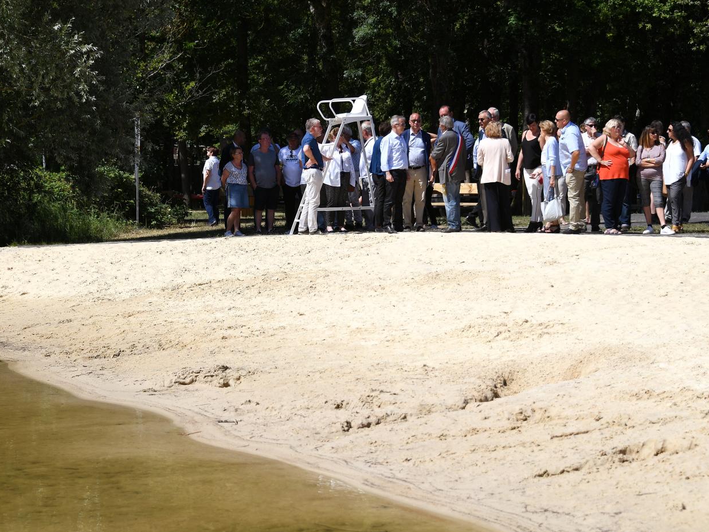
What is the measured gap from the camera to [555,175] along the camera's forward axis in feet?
48.5

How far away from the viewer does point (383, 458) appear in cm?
620

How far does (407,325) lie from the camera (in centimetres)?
993

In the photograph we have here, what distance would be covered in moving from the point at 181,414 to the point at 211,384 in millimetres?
760

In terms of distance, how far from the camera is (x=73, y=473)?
624cm

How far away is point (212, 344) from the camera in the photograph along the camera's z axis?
9882 millimetres

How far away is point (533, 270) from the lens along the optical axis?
11.5 metres

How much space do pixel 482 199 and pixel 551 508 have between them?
433 inches

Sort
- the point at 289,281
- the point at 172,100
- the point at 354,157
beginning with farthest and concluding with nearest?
the point at 172,100, the point at 354,157, the point at 289,281

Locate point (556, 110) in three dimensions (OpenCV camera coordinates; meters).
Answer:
(8.17, -6.29, 41.02)

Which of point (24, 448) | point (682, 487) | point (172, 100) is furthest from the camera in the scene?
point (172, 100)

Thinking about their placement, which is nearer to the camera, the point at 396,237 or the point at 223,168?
the point at 396,237

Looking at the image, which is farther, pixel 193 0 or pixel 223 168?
pixel 193 0

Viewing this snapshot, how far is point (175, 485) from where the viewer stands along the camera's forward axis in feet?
19.7

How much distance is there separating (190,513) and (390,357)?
356 cm

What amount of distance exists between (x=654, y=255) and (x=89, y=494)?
24.4 ft

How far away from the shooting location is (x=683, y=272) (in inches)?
411

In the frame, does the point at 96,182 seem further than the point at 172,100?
No

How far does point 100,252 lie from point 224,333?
5909 mm

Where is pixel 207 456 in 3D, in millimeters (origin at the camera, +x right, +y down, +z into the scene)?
(-948, 1223, 6548)

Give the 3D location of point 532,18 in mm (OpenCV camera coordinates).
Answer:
(5326, -7407, 30349)

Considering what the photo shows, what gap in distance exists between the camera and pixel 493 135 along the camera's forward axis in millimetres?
15279

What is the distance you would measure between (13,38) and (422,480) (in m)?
14.6
